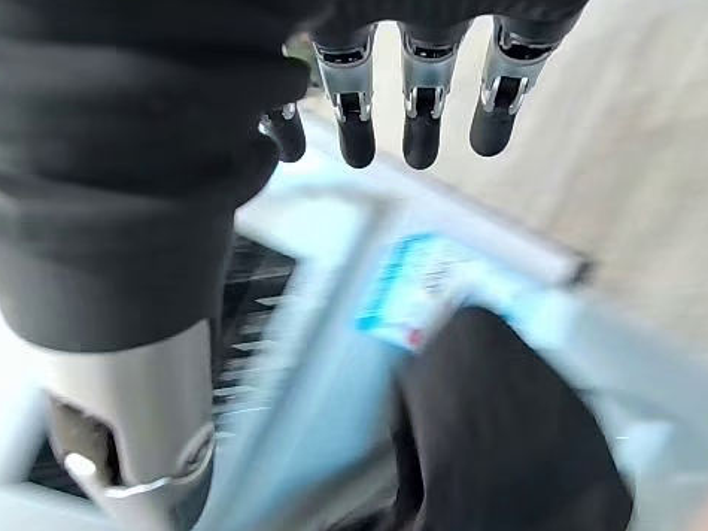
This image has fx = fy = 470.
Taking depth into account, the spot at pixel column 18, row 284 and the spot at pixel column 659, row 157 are 93.5cm apart.
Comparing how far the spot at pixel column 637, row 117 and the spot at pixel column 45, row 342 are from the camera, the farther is the spot at pixel column 637, row 117.
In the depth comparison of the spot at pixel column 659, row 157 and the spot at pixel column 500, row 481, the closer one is the spot at pixel column 500, row 481.
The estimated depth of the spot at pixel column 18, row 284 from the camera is 6.8cm.
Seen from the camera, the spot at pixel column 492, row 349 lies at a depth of 21.3cm.
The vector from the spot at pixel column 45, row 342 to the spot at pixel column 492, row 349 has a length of 17.6cm.
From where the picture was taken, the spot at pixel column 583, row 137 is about 88.7cm away.
